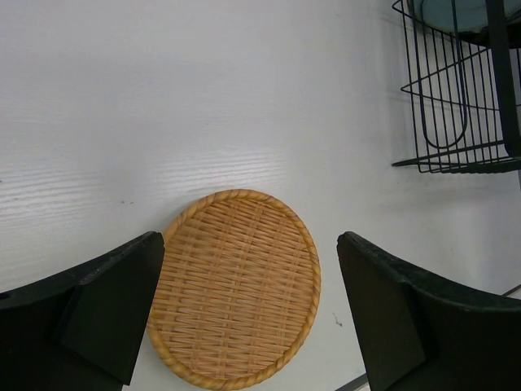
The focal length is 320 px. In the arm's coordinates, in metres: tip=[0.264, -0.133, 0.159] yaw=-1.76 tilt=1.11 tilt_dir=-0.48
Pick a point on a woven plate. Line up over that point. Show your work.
Woven plate: at (234, 309)
Going straight down, the gripper lands at: (177, 239)
Gap right in the picture ≈ 0.055 m
Gap up in the picture ≈ -0.063 m
Picture right, in the arm's axes = (cos(yaw), sin(yaw)) = (cos(-1.76), sin(-1.76)) = (-0.188, -0.982)
Picture up, in the arm's axes = (-sin(yaw), cos(yaw)) = (0.982, -0.188)
Move = gap right × picture right + gap up × picture up = 0.055 × (-0.188, -0.982) + (-0.063) × (0.982, -0.188) = (-0.072, -0.042) m
Target = tip + move = (0.264, -0.133) + (-0.072, -0.042) = (0.192, -0.175) m
Length of the move = √((-0.072)² + (-0.042)²) = 0.083 m
Lined up already (within 0.02 m)? 0.083 ≥ 0.02, so no
